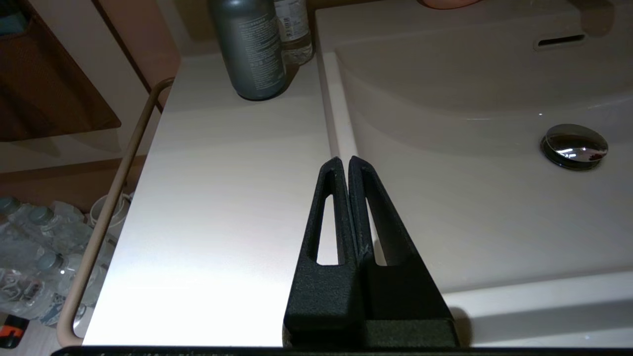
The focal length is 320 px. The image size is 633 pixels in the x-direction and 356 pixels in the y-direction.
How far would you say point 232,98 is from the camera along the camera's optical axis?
0.452 metres

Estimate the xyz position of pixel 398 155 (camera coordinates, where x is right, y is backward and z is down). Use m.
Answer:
(0.102, -0.401, -0.037)

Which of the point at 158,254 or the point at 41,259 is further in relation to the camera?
the point at 41,259

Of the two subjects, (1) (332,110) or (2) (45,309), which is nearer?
(1) (332,110)

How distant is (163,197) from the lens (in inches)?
13.54

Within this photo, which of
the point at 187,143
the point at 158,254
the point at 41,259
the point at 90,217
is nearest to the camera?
the point at 158,254

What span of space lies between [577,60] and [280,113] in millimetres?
408

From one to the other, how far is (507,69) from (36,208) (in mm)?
987

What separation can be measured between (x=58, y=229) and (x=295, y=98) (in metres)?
0.660

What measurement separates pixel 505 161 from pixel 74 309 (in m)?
0.517

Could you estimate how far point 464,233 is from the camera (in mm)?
343

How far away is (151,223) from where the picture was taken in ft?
1.060

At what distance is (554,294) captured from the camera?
19.6 cm

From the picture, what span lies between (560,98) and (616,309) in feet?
1.137

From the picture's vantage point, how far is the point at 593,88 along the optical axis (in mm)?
430

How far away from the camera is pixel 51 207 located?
779mm

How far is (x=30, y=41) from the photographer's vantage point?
47.5cm

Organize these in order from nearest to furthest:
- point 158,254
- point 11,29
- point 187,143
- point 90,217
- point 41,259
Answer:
point 158,254, point 187,143, point 11,29, point 41,259, point 90,217

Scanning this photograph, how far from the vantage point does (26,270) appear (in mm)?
673

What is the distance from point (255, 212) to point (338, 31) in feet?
0.907

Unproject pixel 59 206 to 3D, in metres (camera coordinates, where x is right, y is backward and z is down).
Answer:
(-0.640, -0.781, 0.056)

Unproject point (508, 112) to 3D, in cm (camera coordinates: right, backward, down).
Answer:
(27.6, -45.4, -10.3)

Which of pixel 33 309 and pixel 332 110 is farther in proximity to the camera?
pixel 33 309
